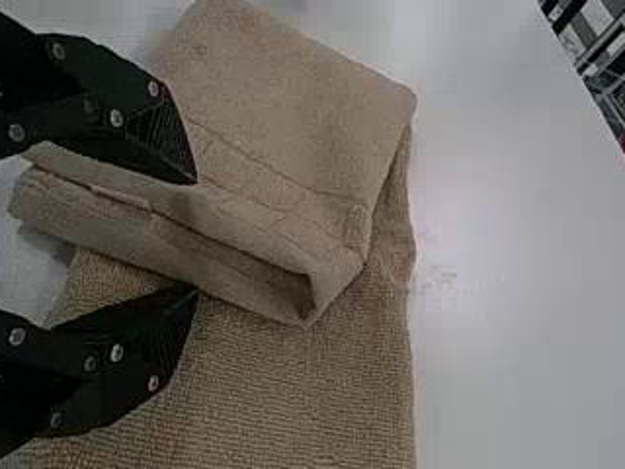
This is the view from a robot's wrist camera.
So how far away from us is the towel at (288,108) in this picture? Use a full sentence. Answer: The range from the camera to the towel at (288,108) is 27.3 cm.
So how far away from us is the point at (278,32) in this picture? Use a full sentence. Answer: The range from the camera to the point at (278,32) is 30.6 cm.
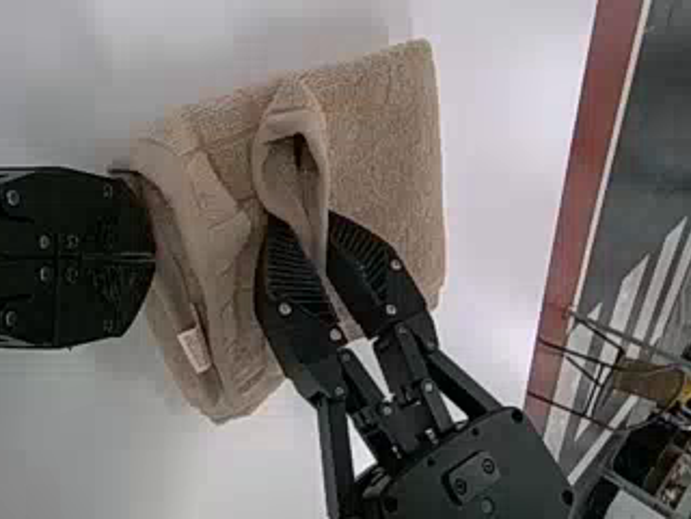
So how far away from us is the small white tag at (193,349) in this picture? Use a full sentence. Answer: The range from the camera to the small white tag at (193,349) is 23.0 cm.
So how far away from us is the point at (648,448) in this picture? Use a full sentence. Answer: The range from the camera to the point at (648,448) is 759.1 cm.
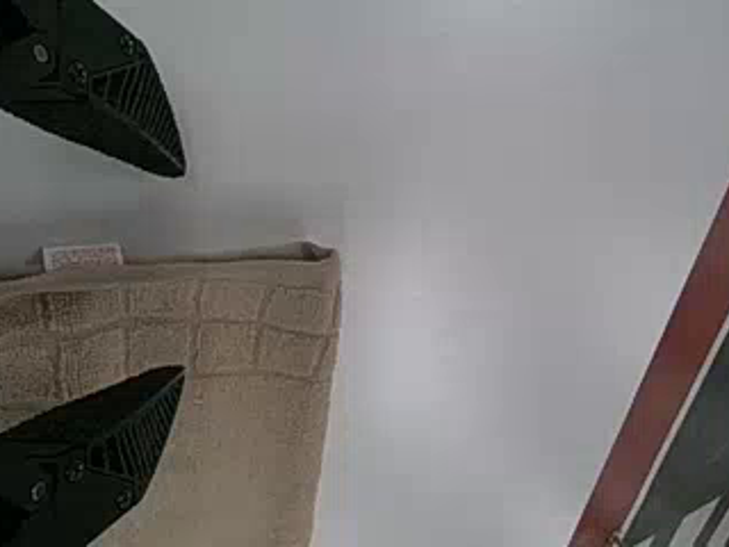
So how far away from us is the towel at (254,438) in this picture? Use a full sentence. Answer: The range from the camera to the towel at (254,438) is 26.5 cm.
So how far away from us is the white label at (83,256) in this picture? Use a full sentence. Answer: The range from the camera to the white label at (83,256) is 19.1 cm.
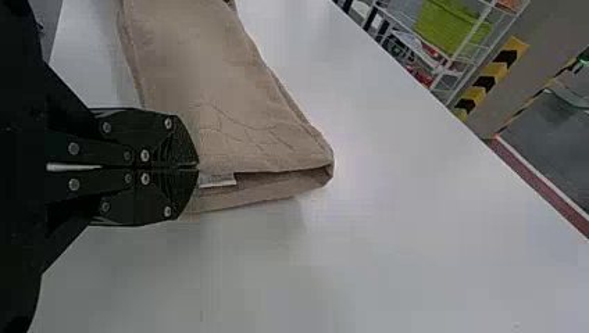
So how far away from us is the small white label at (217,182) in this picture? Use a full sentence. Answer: The range from the camera to the small white label at (217,182) is 24.6 cm.
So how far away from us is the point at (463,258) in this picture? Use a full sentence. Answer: The range from the camera to the point at (463,258) is 29.8 cm.
